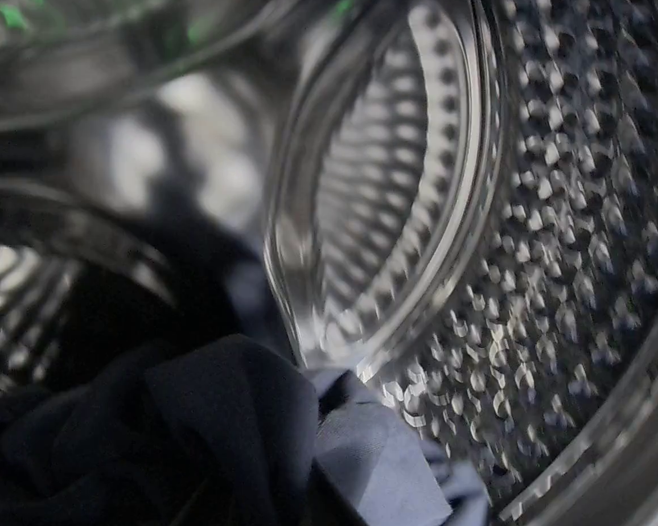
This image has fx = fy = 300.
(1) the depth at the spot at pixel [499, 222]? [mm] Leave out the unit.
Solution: 267
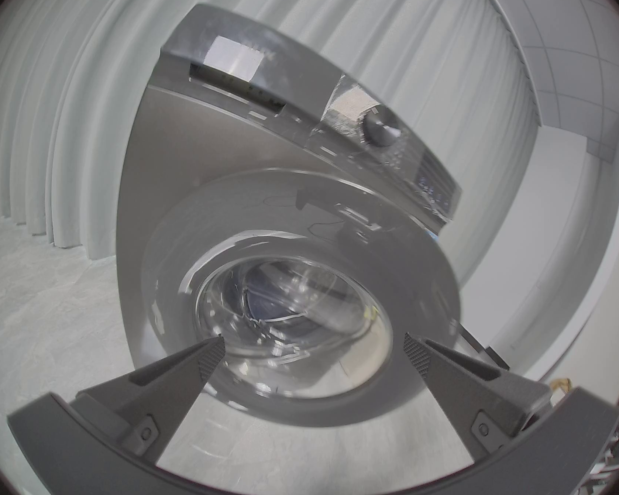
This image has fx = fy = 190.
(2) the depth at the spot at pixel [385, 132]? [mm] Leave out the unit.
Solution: 230
